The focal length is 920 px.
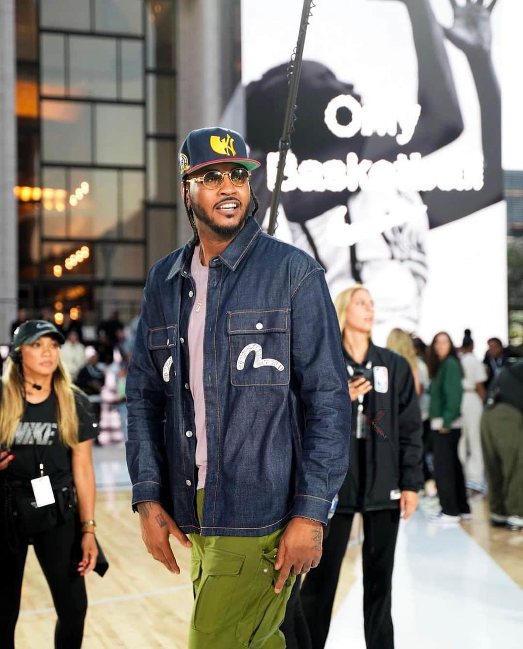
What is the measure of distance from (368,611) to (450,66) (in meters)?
13.0

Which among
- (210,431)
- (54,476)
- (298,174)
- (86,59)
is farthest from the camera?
(86,59)

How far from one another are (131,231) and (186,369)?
2545 centimetres

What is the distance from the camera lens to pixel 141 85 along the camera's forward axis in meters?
27.4

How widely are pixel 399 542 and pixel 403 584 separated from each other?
4.99 ft

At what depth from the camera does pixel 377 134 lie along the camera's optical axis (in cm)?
1533

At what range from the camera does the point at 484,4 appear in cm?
1612

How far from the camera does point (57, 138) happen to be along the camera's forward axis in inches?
1043

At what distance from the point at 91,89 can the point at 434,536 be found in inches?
856

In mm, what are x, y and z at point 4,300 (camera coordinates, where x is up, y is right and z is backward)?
(575, -6159, -22172)

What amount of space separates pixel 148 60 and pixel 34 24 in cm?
341

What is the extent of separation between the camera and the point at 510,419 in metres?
8.20

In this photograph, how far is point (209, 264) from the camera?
7.84ft

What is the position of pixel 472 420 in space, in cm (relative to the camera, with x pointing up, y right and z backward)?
(-105, 231, -1012)

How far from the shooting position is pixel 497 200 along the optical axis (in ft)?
51.4

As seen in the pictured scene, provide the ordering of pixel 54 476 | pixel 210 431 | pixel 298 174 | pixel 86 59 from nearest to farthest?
pixel 210 431 → pixel 54 476 → pixel 298 174 → pixel 86 59

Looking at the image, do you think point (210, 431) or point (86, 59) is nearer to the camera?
point (210, 431)

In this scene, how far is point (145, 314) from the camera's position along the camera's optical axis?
2555mm

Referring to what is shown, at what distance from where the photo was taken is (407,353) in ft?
24.2

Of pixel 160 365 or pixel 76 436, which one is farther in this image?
pixel 76 436

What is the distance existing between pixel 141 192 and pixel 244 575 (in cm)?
2574

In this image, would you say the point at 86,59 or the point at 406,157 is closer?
the point at 406,157

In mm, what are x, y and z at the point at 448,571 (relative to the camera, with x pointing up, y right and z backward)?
(-1776, 1344, -6656)
